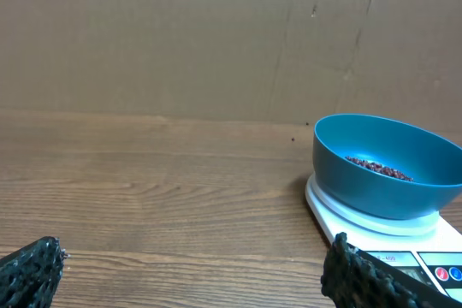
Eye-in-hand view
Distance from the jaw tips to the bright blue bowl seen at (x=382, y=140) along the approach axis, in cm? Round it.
around 29 centimeters
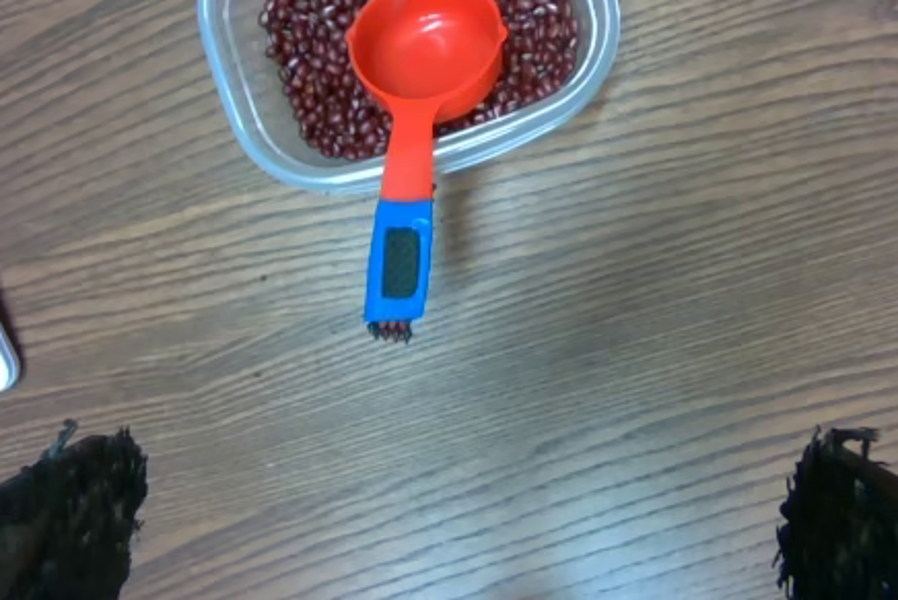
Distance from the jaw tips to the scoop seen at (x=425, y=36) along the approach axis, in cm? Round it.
around 23 centimeters
